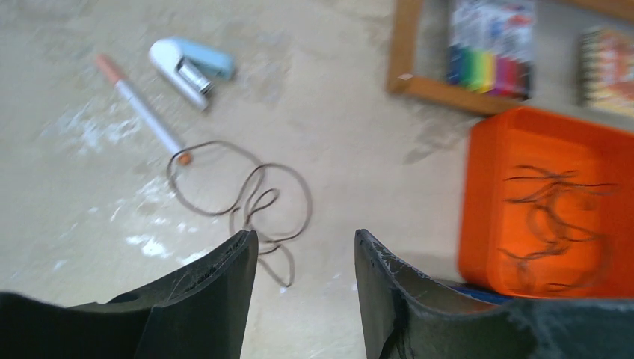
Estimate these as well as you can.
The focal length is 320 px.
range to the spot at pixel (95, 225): 280mm
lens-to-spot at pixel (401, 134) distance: 349mm
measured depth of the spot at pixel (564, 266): 371mm
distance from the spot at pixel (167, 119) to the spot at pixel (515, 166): 380mm
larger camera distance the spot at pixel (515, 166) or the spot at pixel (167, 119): The spot at pixel (515, 166)
